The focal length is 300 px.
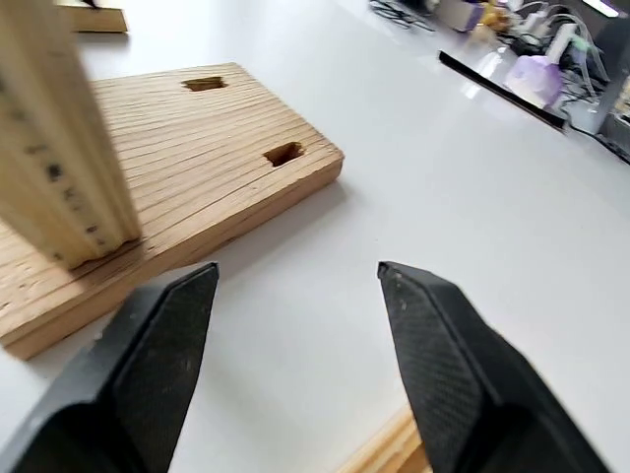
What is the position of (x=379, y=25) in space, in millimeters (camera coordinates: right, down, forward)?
(124, -401, 525)

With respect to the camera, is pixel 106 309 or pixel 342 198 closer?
pixel 106 309

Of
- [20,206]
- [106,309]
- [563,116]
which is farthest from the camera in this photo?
[563,116]

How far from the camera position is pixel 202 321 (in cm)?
8.9

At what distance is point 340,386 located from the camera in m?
0.155

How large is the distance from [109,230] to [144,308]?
77 mm

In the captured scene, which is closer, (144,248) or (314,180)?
(144,248)

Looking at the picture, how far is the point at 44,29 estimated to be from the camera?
6.8 centimetres

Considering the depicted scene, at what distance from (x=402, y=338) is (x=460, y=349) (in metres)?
0.027

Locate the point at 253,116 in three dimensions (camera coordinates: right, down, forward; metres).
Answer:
(-0.041, -0.101, 0.222)

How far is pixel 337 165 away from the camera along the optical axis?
0.753 feet

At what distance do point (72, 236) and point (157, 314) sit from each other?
0.251 feet

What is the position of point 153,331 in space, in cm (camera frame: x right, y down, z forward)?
(-3.2, 1.6, 6.1)

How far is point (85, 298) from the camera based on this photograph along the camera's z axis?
0.123 m

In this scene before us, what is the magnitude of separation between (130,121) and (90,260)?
3.83 inches

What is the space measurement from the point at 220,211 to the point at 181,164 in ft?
0.128

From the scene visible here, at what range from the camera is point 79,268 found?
0.126m

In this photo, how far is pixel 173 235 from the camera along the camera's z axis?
150 millimetres

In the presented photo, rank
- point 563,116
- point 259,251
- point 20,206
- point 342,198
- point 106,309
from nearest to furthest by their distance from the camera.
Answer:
point 20,206 < point 106,309 < point 259,251 < point 342,198 < point 563,116

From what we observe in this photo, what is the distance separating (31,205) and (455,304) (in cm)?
12.6

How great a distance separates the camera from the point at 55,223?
0.104 metres

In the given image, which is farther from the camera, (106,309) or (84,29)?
(84,29)

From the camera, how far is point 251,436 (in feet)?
0.432
